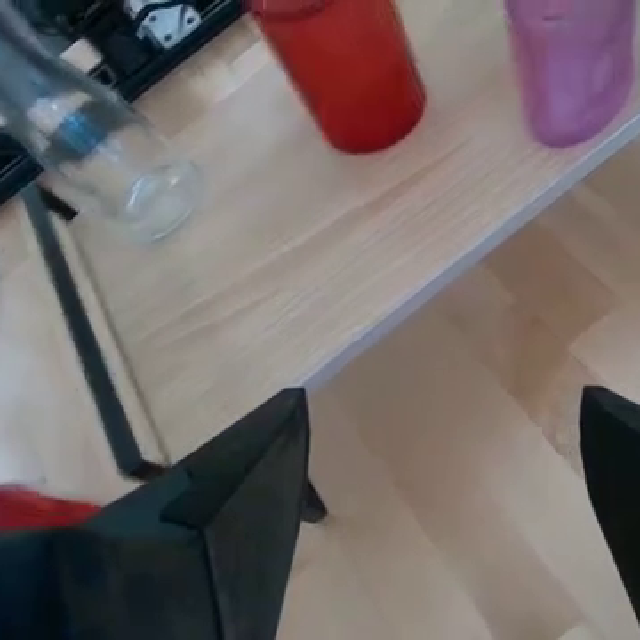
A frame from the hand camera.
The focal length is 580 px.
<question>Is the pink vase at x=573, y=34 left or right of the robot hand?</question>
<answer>right</answer>
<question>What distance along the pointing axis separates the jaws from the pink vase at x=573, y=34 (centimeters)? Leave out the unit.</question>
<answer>13.6</answer>
